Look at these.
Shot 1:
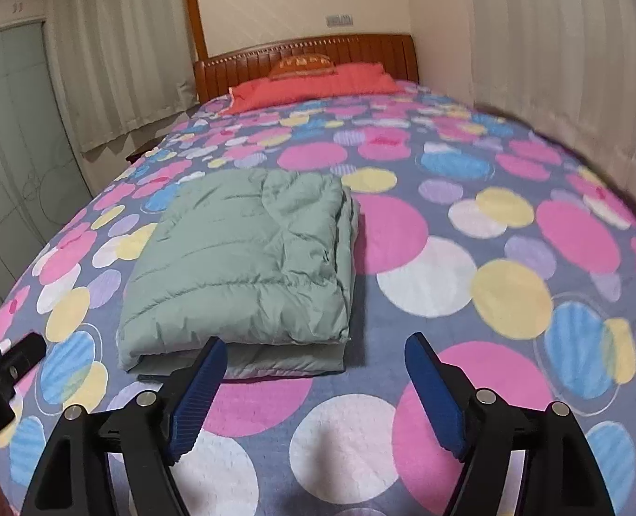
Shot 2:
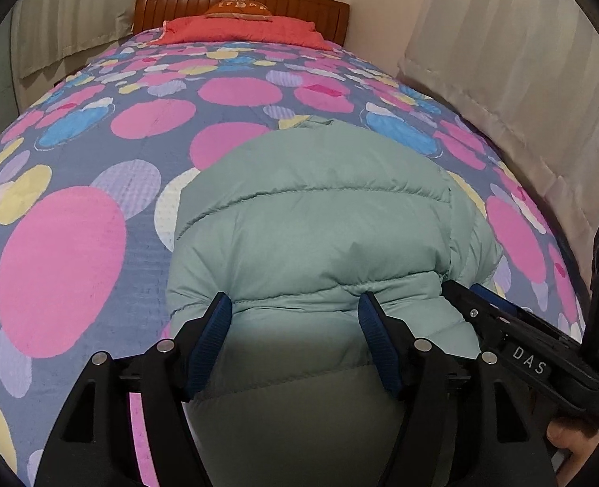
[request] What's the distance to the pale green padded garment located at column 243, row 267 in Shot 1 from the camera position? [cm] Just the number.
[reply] 21.6
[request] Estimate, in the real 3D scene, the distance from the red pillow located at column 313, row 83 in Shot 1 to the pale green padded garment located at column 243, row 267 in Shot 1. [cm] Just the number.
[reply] 138.6
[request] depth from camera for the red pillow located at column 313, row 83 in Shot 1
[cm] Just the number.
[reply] 126.9
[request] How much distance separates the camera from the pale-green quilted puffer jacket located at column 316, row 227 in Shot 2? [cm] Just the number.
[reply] 10.6
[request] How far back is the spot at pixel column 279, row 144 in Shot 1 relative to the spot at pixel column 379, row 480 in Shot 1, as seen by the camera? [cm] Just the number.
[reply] 56.0
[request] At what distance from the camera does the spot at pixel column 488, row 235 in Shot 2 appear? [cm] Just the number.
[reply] 15.6
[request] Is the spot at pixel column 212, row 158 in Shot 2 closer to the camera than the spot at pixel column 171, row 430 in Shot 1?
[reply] nope
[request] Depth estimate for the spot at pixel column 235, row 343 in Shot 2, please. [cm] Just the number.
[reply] 9.8
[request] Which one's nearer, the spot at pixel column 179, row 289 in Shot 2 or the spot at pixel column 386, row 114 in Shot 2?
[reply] spot at pixel column 179, row 289 in Shot 2
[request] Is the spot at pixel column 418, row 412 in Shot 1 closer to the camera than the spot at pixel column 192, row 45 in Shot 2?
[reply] yep
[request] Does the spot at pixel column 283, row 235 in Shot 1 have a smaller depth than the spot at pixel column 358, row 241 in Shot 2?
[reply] nope
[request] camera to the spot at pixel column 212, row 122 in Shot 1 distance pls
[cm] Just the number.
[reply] 123.2
